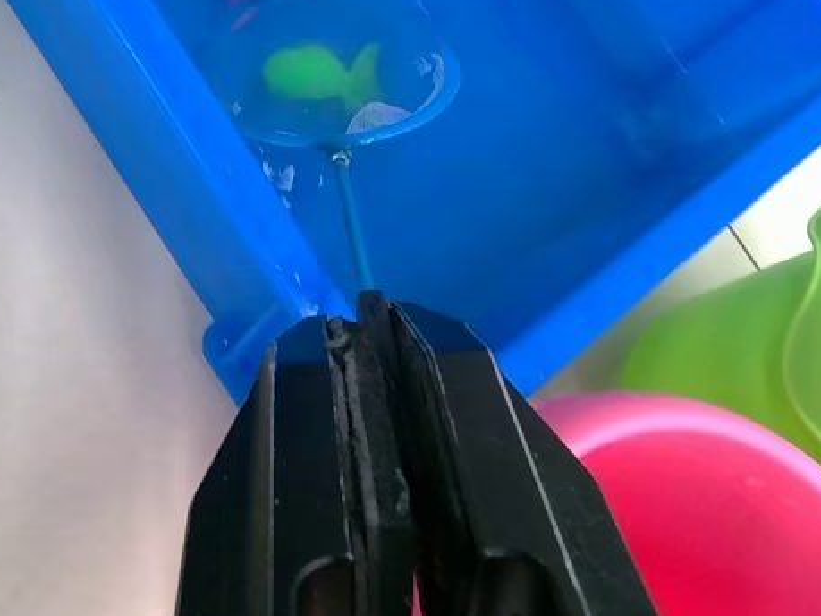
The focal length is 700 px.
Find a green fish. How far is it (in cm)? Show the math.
Location: (306, 74)
Edge pixels: (265, 80), (376, 77)
Size in the image = sqrt((376 - 265)^2 + (80 - 77)^2) = 111 px
Real size ≈ 3.4 cm
Distance from the camera = focal length * real size / size in the image = 700 * 3.4 / 111 = 21.4 cm
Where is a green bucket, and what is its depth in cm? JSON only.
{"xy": [784, 346], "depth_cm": 16.9}
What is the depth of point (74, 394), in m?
0.18
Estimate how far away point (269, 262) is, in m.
0.12
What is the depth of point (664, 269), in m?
0.16
